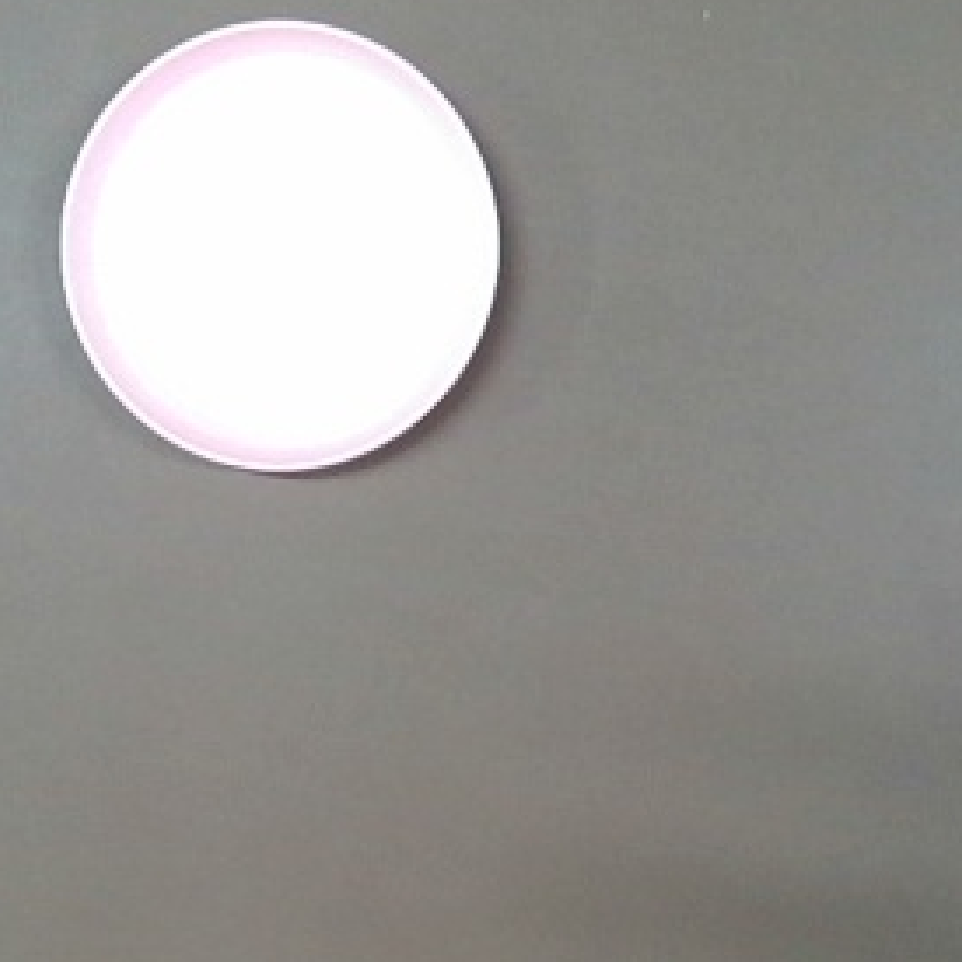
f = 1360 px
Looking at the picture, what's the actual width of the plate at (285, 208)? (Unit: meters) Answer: Approx. 0.197 m
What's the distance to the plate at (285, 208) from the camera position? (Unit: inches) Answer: Approx. 24.5 in
